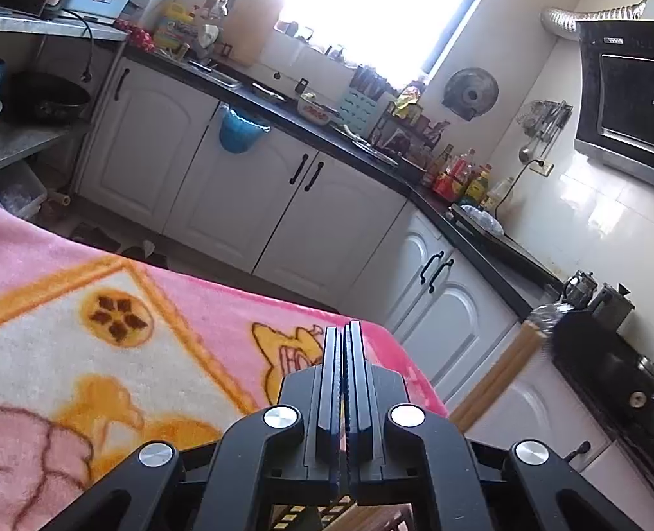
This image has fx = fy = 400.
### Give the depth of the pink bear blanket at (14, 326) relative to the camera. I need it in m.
roughly 0.299 m

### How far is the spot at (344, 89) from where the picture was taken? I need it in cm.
roughly 183.0 cm

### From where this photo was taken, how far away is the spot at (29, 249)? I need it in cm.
roughly 39.2 cm

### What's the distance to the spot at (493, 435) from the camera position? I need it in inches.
roughly 29.9 in

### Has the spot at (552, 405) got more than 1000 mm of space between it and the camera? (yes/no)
no

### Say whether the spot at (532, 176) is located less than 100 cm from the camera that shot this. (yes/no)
no

